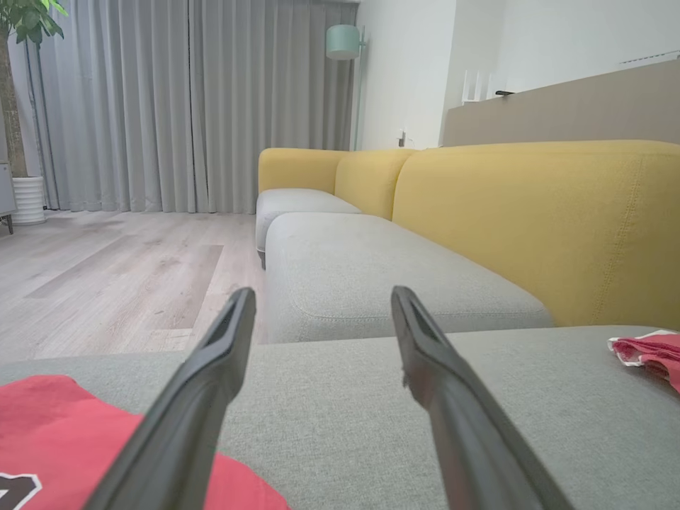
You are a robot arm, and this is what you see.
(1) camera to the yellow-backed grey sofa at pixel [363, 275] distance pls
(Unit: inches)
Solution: Somewhere near 29.2 in.
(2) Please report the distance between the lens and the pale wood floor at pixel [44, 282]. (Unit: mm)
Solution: 1466 mm from the camera.
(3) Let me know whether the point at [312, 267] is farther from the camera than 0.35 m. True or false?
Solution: True.
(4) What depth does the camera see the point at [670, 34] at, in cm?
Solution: That's 105.8 cm.
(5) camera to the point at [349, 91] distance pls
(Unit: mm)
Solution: That's 3563 mm.
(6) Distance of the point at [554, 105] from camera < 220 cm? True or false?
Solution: True.
